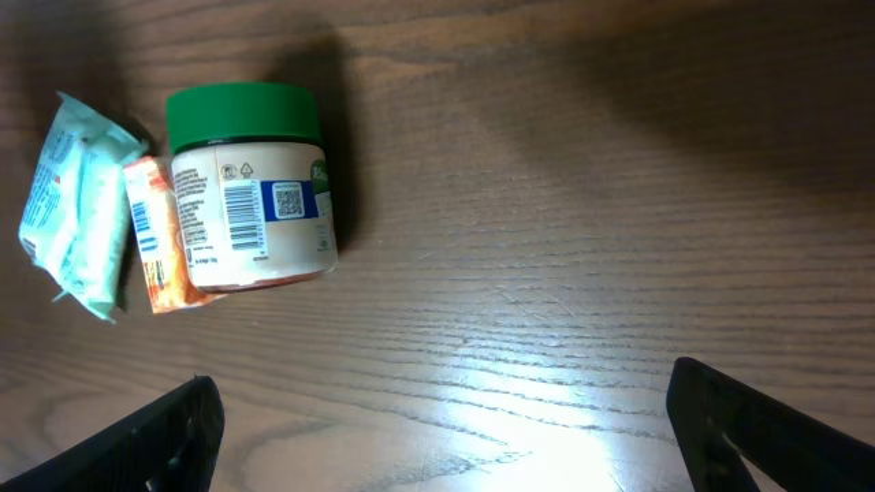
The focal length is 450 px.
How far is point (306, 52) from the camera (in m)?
0.23
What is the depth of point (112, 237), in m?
0.27
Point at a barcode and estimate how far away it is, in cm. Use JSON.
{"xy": [241, 196], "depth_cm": 17.7}
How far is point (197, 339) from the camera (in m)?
0.28
